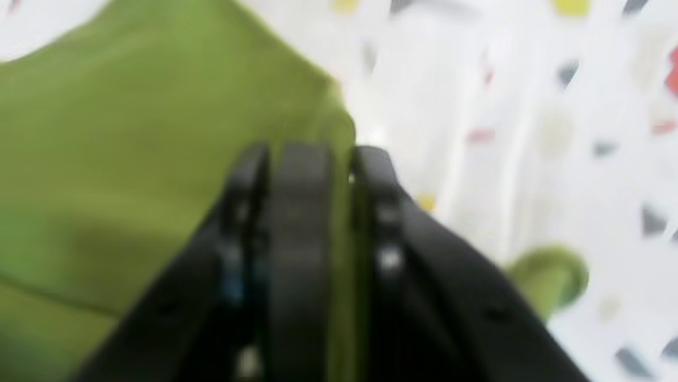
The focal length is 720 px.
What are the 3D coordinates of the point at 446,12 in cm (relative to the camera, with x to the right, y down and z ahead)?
(2.7, -4.5, 18.8)

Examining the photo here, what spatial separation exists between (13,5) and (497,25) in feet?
0.404

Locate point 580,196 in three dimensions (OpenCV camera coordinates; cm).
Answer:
(6.0, 0.2, 18.0)

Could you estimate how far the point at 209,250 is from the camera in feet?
0.310

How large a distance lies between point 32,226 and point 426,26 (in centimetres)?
10.6

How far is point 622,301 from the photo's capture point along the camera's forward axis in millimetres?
176

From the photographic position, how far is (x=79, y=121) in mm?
164

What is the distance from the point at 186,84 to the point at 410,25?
0.196 ft

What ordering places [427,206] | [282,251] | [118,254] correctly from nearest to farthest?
[282,251] < [118,254] < [427,206]

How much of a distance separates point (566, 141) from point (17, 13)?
14.2cm

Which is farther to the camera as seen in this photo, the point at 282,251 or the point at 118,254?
the point at 118,254

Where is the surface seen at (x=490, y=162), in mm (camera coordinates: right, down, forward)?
(38, -7, 182)

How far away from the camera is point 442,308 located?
0.086 metres

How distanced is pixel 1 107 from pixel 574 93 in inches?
5.43

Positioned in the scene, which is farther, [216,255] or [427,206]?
[427,206]

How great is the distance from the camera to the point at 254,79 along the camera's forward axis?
6.63 inches

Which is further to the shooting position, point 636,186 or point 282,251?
point 636,186

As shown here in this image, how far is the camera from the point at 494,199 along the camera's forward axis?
180mm

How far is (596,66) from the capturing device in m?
0.185

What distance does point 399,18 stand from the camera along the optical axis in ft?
0.614

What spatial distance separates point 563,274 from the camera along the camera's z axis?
177 mm

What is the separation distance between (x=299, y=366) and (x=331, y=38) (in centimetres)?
11.3

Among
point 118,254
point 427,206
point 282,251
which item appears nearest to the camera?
point 282,251
